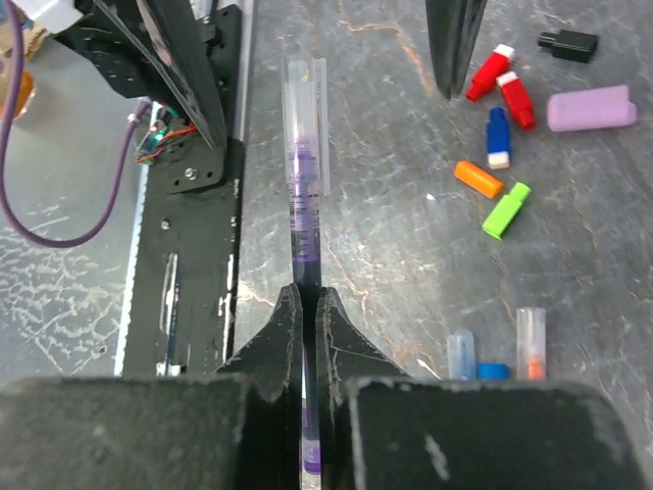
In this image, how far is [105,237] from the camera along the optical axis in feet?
1.467

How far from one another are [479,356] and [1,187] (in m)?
0.356

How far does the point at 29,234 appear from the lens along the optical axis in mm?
353

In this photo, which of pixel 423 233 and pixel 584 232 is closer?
pixel 584 232

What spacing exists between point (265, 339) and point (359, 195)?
9.51 inches

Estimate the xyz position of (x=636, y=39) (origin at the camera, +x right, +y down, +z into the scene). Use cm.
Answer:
(18.7, -12.4, 26.9)

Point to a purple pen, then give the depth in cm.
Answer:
(303, 195), 14.6 cm

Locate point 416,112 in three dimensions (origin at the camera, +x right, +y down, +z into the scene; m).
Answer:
(0.066, -0.097, 0.325)

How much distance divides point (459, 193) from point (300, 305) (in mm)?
203

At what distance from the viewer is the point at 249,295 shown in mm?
351

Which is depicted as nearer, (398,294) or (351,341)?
(351,341)

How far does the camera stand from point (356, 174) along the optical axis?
334mm

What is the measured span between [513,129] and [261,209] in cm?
19.8

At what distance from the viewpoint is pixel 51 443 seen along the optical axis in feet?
0.102

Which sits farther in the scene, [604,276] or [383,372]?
[604,276]

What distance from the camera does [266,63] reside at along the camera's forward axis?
0.411 meters

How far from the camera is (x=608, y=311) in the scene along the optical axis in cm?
23.9

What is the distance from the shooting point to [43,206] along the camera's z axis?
519mm
